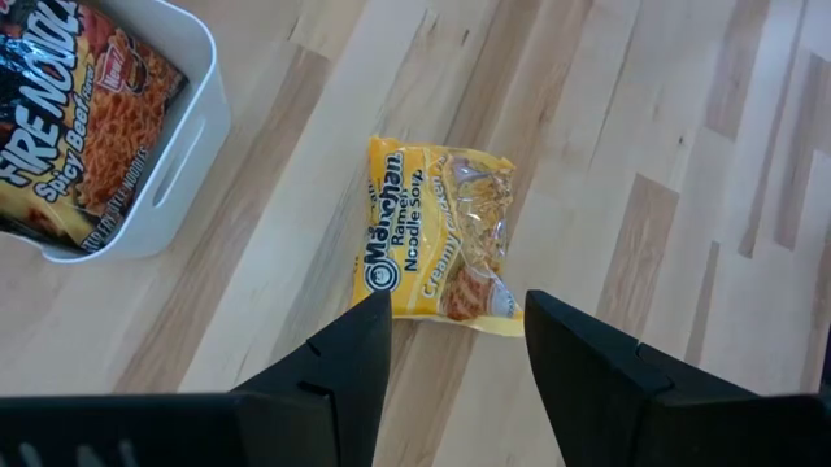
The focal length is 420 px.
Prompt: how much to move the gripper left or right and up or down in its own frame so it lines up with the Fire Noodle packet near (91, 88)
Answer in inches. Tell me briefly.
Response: The gripper should go 6.9 inches left and 2.1 inches up.

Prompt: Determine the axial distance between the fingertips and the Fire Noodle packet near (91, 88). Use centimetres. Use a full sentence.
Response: The axial distance from the jaws to the Fire Noodle packet near (91, 88) is 12.6 centimetres.

